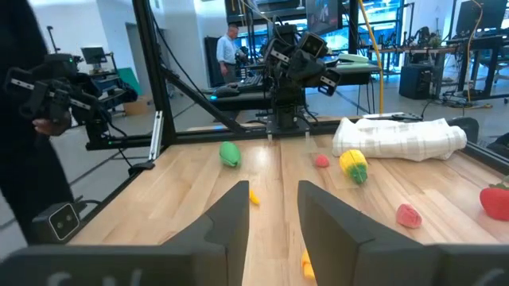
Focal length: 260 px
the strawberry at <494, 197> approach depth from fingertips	20.5 centimeters
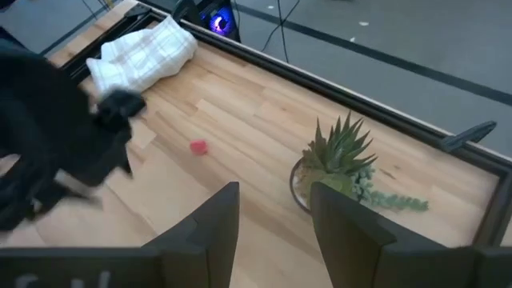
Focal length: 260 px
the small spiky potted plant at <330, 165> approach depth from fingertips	22.2 centimeters
